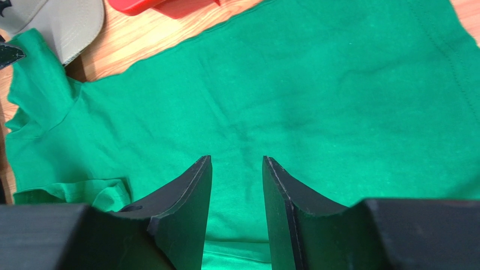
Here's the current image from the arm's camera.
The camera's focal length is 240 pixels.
What's the horizontal offset of the green cloth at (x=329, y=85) from the tool tip in this view?
Answer:
Right: 3.3 inches
Determine if the end effector, advanced 4.3 inches along its pointing direction, would still be short of the tan baseball cap.
Answer:
Yes
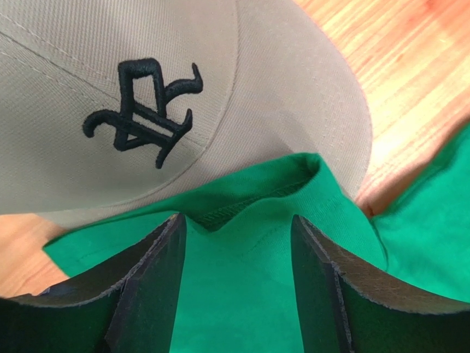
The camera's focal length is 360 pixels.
What's the horizontal offset of the cap from the tool tip in this view?
Answer:
Left: 1.8 inches
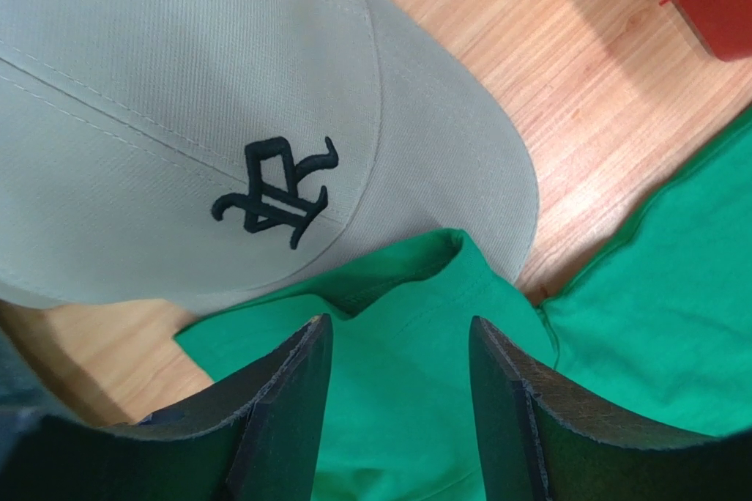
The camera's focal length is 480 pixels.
What's the horizontal offset of the cap from the tool tip in this view?
Answer:
Left: 2.4 inches
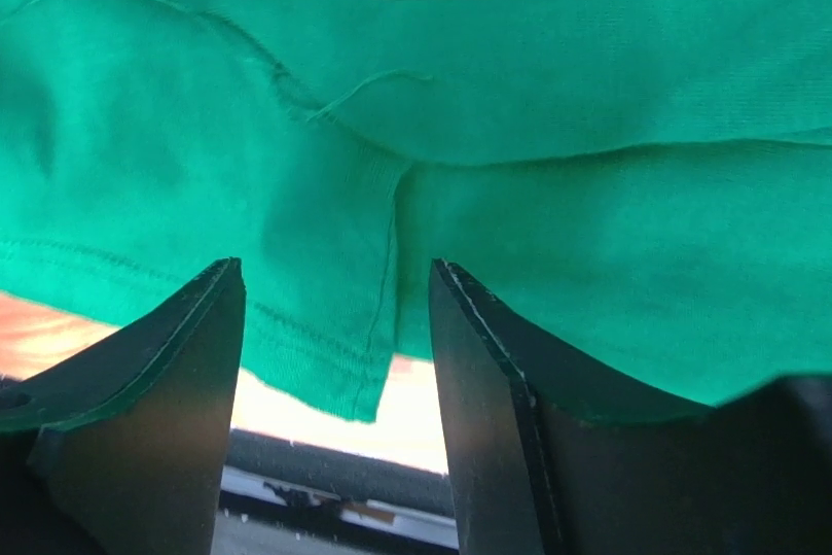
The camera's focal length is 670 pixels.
What's the horizontal offset of the green cloth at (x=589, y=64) from the tool tip in this view?
Answer:
Right: 1.9 inches
